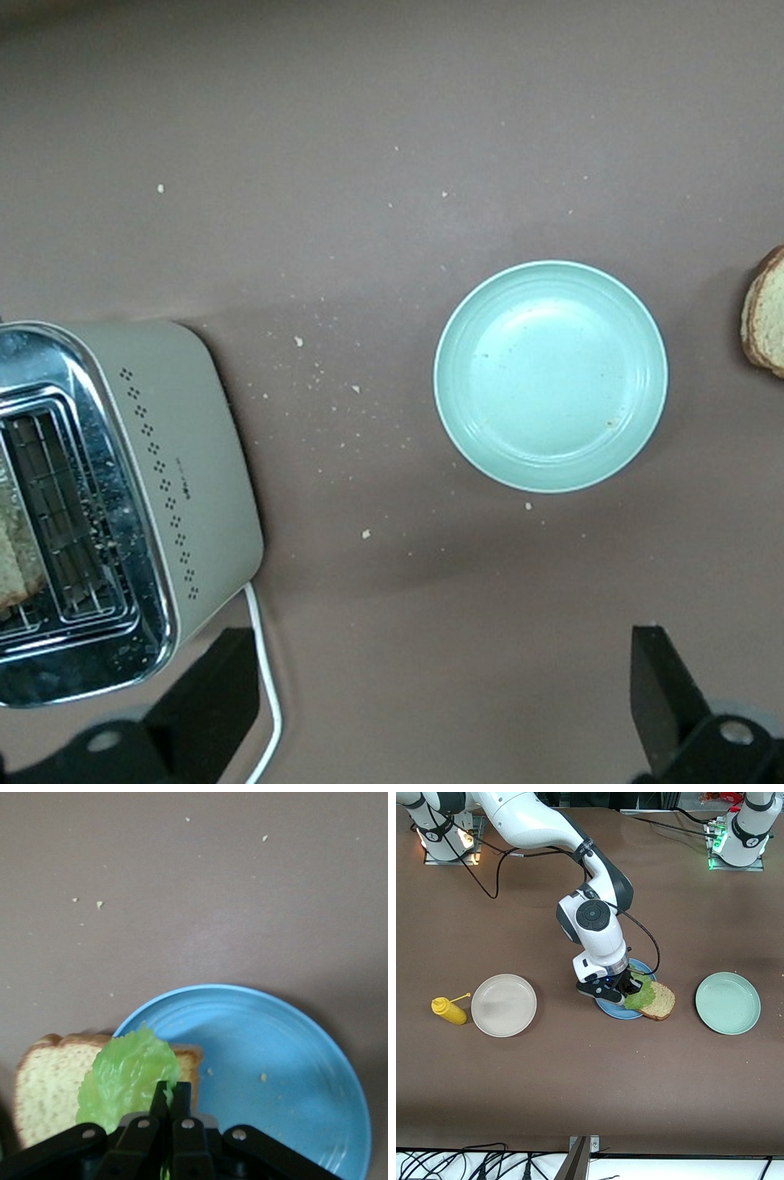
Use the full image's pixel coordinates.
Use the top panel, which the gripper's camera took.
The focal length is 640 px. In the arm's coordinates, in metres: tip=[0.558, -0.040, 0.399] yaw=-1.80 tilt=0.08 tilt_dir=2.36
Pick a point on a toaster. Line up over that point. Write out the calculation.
Toaster: at (139, 488)
Spot straight below the gripper: (494, 400)
Gap right in the image ≈ -0.222 m
Gap up in the image ≈ -0.026 m
Image right, in the arm's axes = (cos(yaw), sin(yaw)) = (cos(-1.80), sin(-1.80)) = (-0.227, -0.974)
Image up, in the arm's axes = (-sin(yaw), cos(yaw)) = (0.974, -0.227)
Move = gap right × image right + gap up × image up = -0.222 × (-0.227, -0.974) + (-0.026) × (0.974, -0.227) = (0.025, 0.222) m
Target = tip + move = (0.558, -0.040) + (0.025, 0.222) = (0.583, 0.182) m
Length of the move = √(0.025² + 0.222²) = 0.223 m
Lined up already (within 0.02 m)? 0.223 ≥ 0.02, so no
